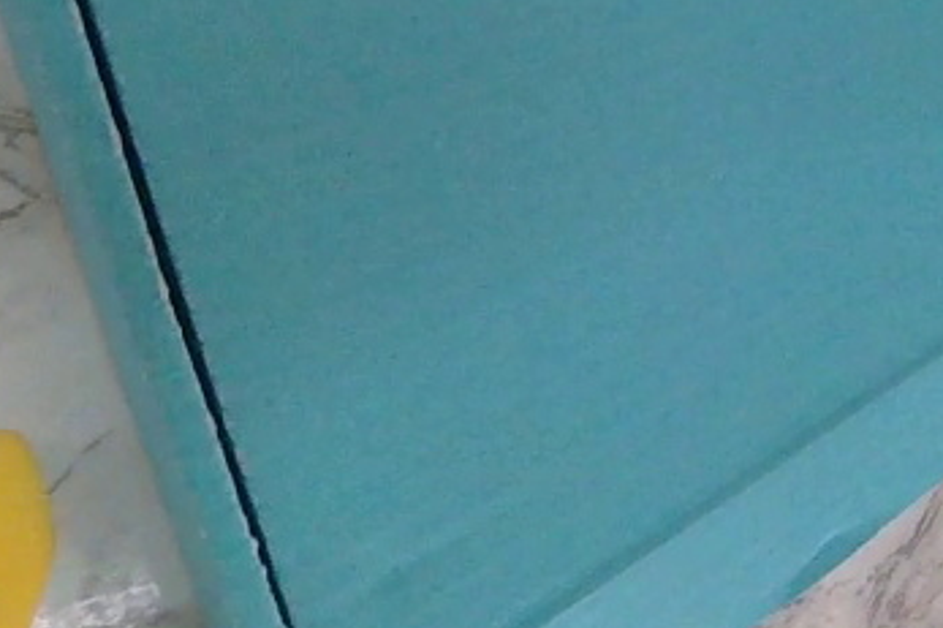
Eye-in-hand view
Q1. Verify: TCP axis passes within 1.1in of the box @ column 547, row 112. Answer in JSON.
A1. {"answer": true}

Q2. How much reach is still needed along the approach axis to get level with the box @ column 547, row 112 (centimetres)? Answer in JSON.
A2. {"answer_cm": 5.3}

